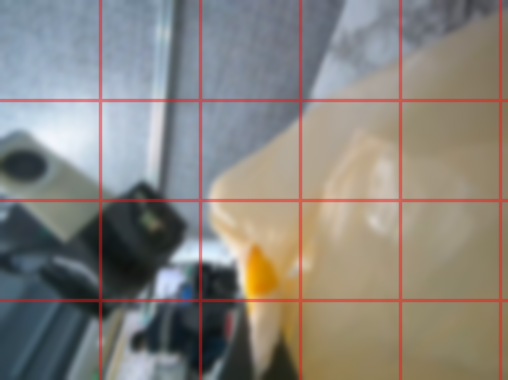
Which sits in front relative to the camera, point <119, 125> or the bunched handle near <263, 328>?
bunched handle near <263, 328>
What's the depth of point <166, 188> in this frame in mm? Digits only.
746
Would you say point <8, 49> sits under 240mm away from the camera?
no
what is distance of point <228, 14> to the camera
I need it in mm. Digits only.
523
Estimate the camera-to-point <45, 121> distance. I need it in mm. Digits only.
575
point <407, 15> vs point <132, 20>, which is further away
point <132, 20>
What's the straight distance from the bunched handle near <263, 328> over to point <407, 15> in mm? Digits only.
449
